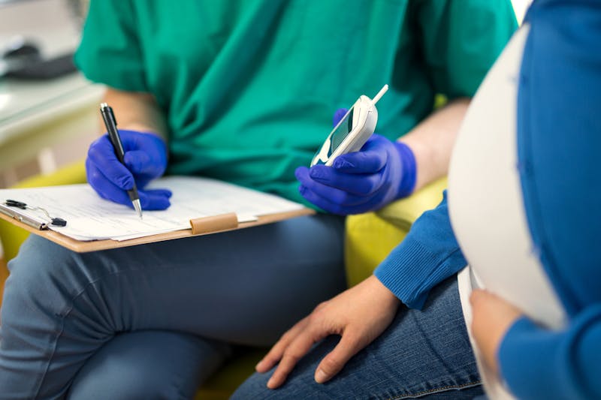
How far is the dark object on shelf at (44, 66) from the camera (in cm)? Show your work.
Edges: (5, 77), (74, 63)
True span ≈ 17.5 cm
Apparent span = √((74 − 5)² + (77 − 63)²) = 70 px
Focal length ≈ 590 px
Distance from the camera = focal length × true span ÷ apparent span = 590 × 17.5 ÷ 70 = 147.5 cm
